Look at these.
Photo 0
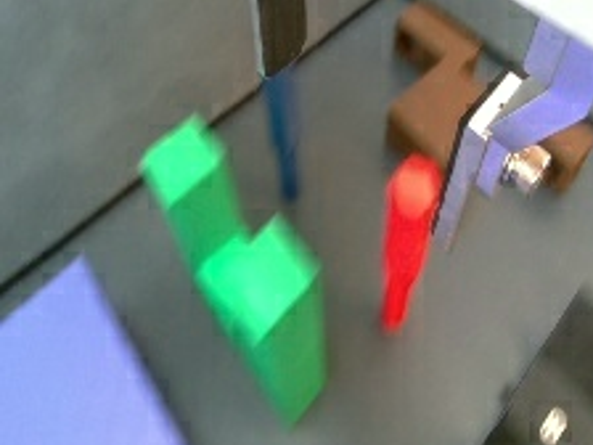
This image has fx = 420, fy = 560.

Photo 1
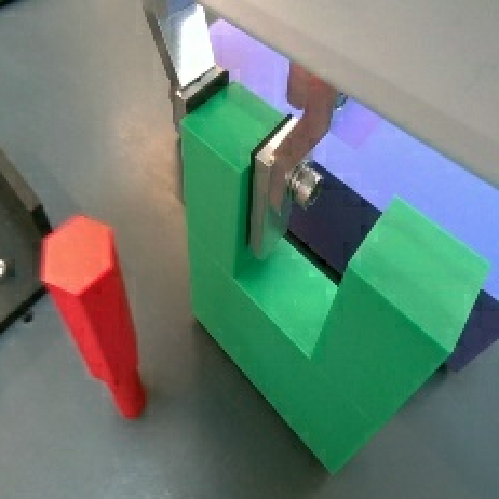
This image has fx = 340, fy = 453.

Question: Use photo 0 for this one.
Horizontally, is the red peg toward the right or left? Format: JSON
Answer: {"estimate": "right"}

